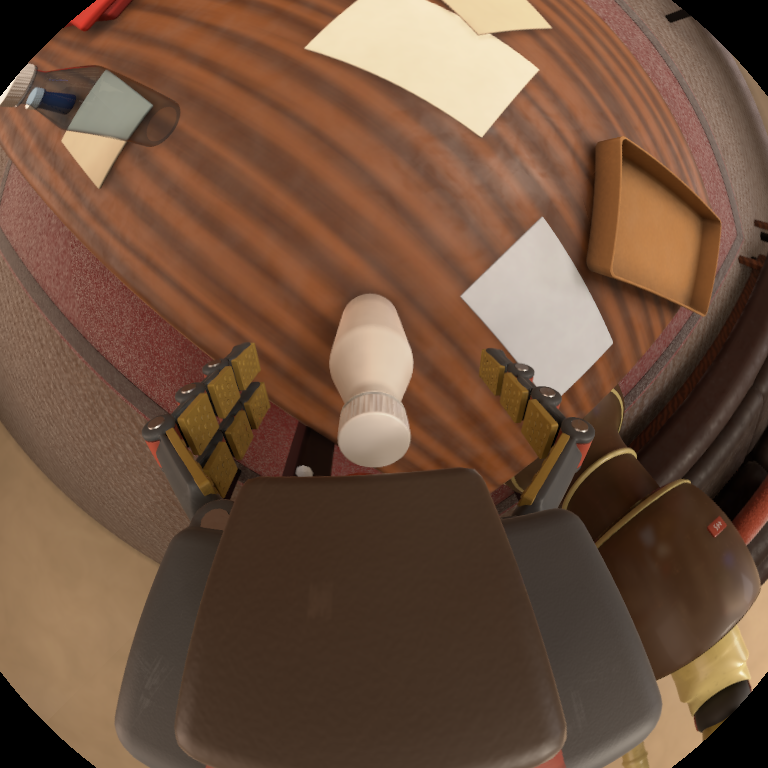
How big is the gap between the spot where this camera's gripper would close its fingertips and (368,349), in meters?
0.011

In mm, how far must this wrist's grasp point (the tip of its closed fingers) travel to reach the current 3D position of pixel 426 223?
184

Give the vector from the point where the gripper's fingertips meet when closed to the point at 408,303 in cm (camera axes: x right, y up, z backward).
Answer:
(3.4, 7.6, -13.1)

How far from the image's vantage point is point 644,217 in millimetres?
236

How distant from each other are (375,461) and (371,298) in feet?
0.576

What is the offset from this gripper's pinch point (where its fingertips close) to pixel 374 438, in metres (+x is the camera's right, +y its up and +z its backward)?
(0.004, -0.034, 0.038)

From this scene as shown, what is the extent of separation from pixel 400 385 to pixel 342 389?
0.034 meters

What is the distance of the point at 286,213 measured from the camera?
0.245 metres

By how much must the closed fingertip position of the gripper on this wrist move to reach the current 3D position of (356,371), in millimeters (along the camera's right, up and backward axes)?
(-8, -3, 7)

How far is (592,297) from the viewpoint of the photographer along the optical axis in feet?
0.982

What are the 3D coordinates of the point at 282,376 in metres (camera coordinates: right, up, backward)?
(-0.122, 0.009, -0.333)

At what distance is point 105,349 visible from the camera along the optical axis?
688mm

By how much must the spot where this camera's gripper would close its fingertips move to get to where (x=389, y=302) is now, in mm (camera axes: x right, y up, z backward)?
(13, 72, -115)

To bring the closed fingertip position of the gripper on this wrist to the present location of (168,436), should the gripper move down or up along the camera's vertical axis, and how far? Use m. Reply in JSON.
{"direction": "down", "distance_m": 0.027}

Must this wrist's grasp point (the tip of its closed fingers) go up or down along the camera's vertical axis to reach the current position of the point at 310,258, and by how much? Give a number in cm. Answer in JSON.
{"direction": "up", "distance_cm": 11.9}

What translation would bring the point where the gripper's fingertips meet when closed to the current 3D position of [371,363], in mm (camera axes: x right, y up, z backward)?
(1, 2, 6)

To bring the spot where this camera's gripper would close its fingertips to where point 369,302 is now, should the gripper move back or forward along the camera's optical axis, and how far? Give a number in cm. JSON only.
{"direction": "forward", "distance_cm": 8.2}

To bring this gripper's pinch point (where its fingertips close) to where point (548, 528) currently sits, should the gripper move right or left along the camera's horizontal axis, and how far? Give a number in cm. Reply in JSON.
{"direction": "right", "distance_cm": 3.9}

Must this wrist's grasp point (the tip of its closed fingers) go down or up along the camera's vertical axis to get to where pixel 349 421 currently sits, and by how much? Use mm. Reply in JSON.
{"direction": "down", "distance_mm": 26}
